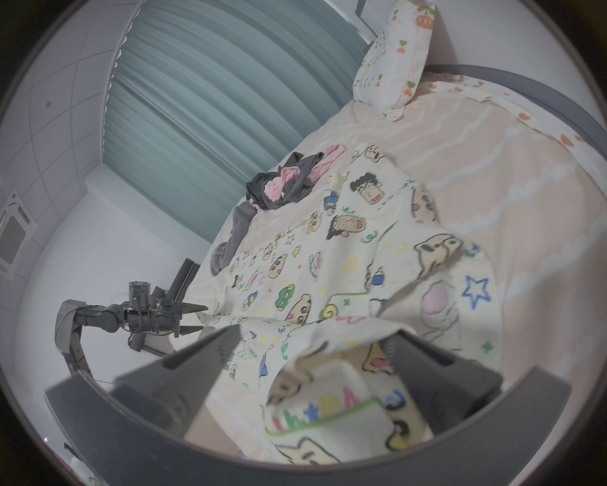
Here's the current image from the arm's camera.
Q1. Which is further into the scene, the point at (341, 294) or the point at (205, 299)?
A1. The point at (205, 299).

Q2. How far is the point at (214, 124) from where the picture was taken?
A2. 1234 mm.

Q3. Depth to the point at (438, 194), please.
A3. 157 mm.

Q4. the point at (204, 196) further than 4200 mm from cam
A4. No.

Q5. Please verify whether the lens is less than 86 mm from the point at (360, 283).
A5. No.

